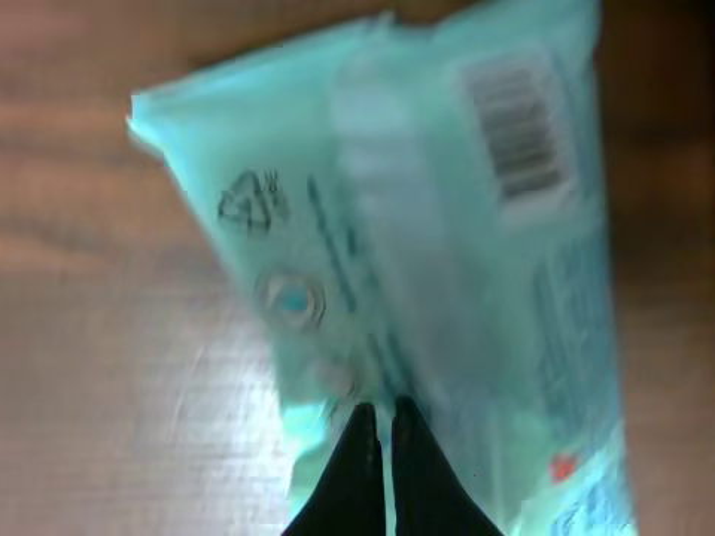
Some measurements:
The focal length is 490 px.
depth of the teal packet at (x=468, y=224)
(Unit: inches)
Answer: 4.1 inches.
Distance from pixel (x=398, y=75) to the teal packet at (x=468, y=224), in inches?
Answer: Roughly 1.3 inches in a straight line.
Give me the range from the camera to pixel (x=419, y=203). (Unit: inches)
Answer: The camera is 4.1 inches from pixel (x=419, y=203).
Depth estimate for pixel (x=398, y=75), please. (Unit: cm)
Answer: Looks like 9.7 centimeters.
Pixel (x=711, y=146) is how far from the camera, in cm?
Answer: 10.0 centimeters or so.
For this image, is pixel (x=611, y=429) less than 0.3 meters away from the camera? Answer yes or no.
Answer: Yes
